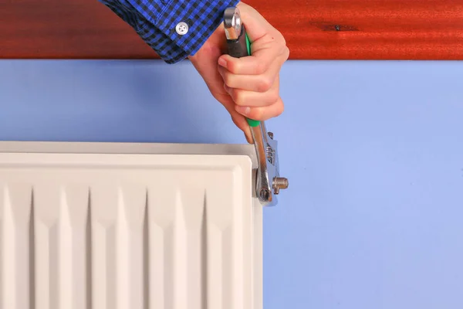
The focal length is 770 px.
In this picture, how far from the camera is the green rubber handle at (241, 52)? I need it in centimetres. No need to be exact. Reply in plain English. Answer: In camera coordinates, the green rubber handle at (241, 52) has a depth of 86 centimetres.
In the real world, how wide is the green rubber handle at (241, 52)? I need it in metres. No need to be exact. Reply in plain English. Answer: A grasp on the green rubber handle at (241, 52) requires a jaw opening of about 0.02 metres.
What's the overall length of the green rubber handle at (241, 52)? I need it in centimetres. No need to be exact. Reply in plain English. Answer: The longest side of the green rubber handle at (241, 52) is approximately 11 centimetres.
